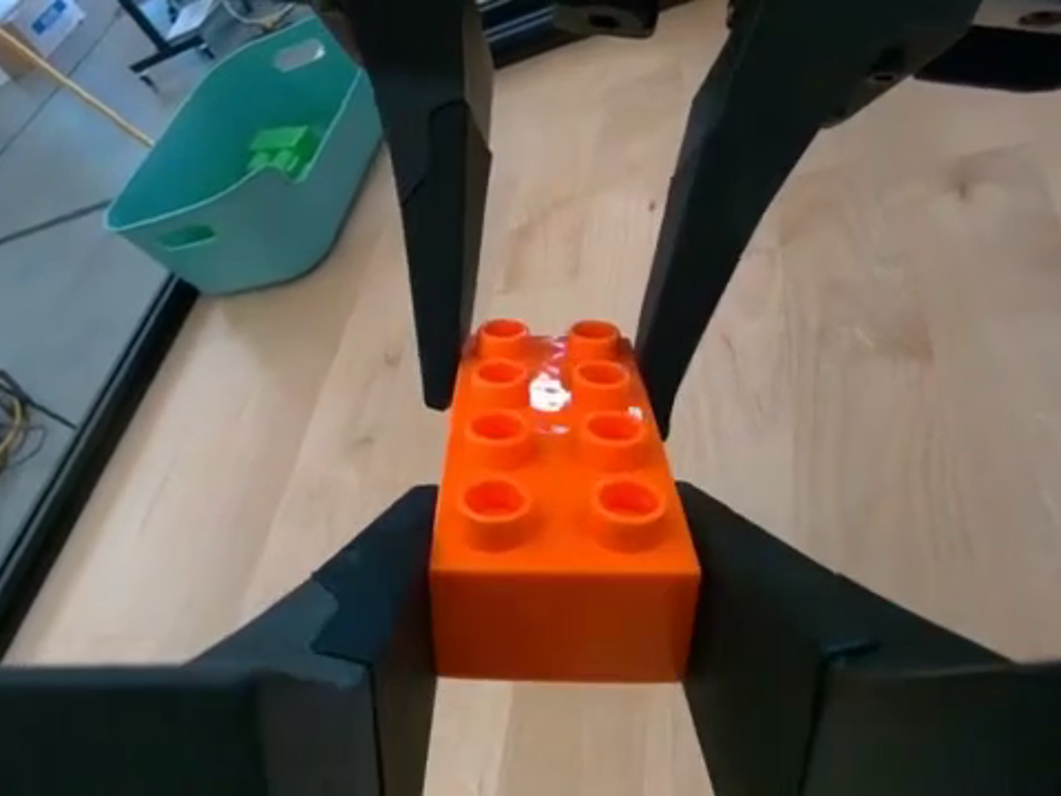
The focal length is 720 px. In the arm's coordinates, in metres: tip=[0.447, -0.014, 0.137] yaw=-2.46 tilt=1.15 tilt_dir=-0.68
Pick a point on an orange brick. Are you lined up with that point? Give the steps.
Orange brick: at (544, 598)
Where the gripper would land if it went straight down: (551, 530)
Offset right in the image ≈ 0.004 m
Offset up in the image ≈ -0.022 m
Image right, in the arm's axes = (cos(yaw), sin(yaw)) = (cos(-2.46), sin(-2.46)) = (-0.777, -0.630)
Image up, in the arm's axes = (-sin(yaw), cos(yaw)) = (0.630, -0.777)
Move = offset right × image right + offset up × image up = 0.004 × (-0.777, -0.630) + (-0.022) × (0.630, -0.777) = (-0.017, 0.015) m
Goal = tip + move = (0.447, -0.014) + (-0.017, 0.015) = (0.430, 0.001) m
Distance to move = √((-0.017)² + 0.015²) = 0.023 m
Lined up (within 0.02 m)? 0.023 ≥ 0.02, so no
